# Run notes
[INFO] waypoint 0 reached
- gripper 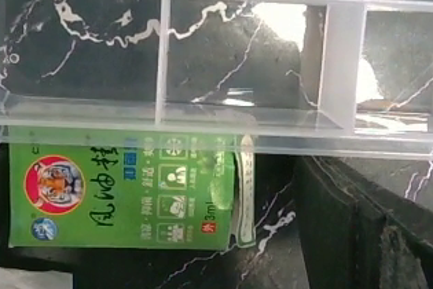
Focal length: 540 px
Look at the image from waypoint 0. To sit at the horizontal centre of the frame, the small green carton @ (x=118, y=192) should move right.
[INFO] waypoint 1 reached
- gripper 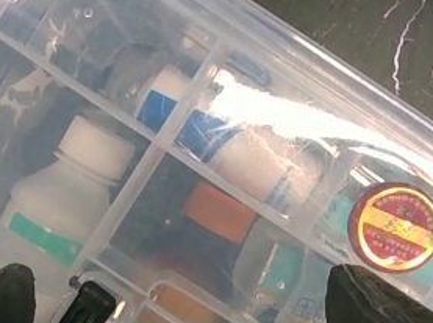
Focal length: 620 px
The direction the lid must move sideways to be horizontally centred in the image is right.
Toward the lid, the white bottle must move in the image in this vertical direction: up.
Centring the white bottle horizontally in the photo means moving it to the right.
